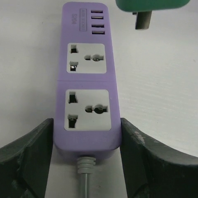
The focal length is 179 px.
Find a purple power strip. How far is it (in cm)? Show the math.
Pixel: (87, 82)
Endpoints: (56, 99), (118, 99)
Size in pixels = 118 − 56 = 62 px
Actual size ≈ 4.8 cm
Distance from the camera = focal length × actual size / size in pixels = 179 × 4.8 / 62 = 13.9 cm
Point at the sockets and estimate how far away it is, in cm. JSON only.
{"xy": [87, 58], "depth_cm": 16.0}
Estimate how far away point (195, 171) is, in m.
0.045
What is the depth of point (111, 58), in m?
0.157
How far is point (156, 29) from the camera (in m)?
0.222
